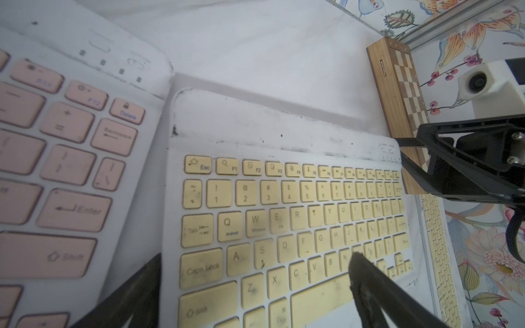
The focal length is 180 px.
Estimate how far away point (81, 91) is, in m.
0.085
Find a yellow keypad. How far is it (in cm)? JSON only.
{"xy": [284, 221], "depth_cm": 12.4}
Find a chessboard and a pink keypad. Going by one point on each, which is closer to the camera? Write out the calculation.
Chessboard: at (403, 94), depth ~ 28.9 cm
Pink keypad: at (57, 159), depth ~ 7.7 cm
Depths: 7.7 < 28.9
Answer: pink keypad
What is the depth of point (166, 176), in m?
0.094
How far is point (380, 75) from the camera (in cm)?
30.1
